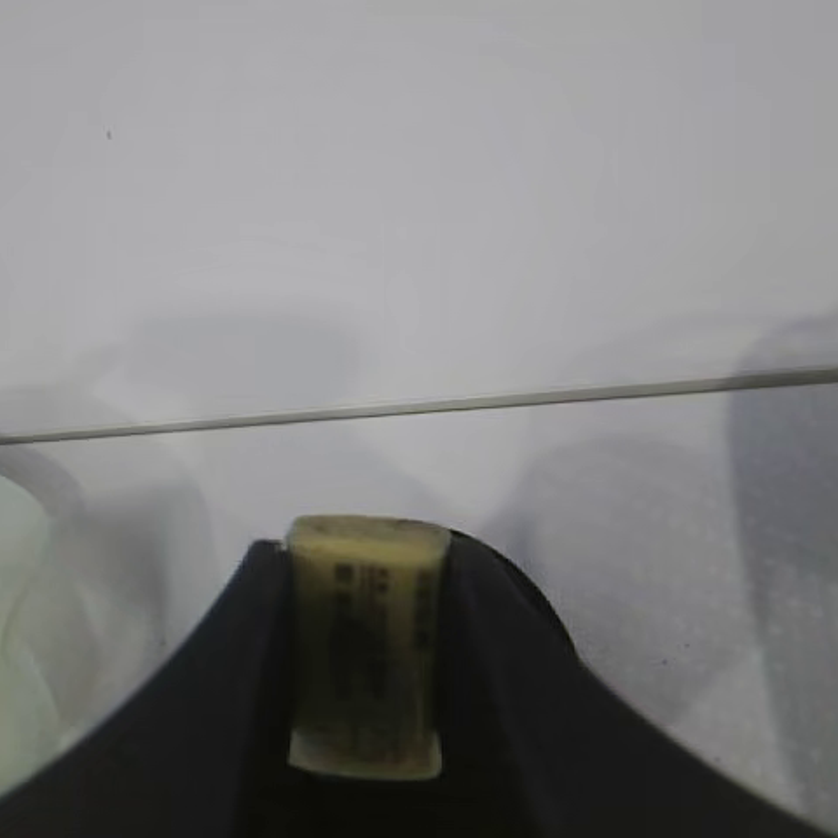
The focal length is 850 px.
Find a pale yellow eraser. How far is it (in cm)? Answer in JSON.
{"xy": [367, 646], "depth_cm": 10.7}
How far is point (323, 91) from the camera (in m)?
0.42
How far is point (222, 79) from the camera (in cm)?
43.8
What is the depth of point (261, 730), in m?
0.08
